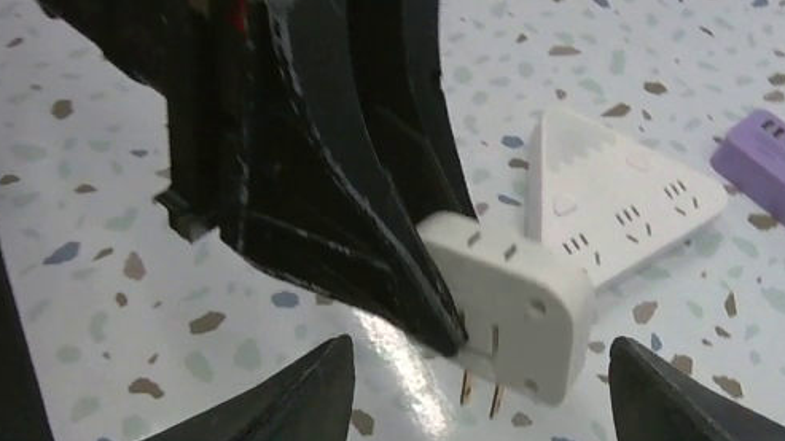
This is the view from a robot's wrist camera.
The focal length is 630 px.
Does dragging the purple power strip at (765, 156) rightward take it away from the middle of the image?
Yes
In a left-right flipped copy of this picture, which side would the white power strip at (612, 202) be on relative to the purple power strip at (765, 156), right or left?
Right
